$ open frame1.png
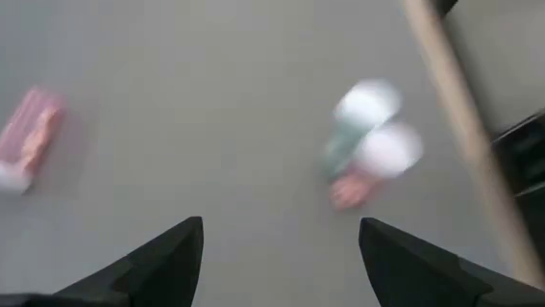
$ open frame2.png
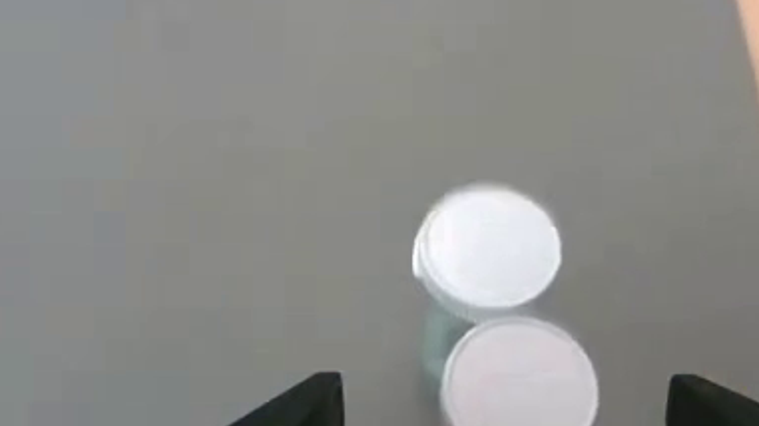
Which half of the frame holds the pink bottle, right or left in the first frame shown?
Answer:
left
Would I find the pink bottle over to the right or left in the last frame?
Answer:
right
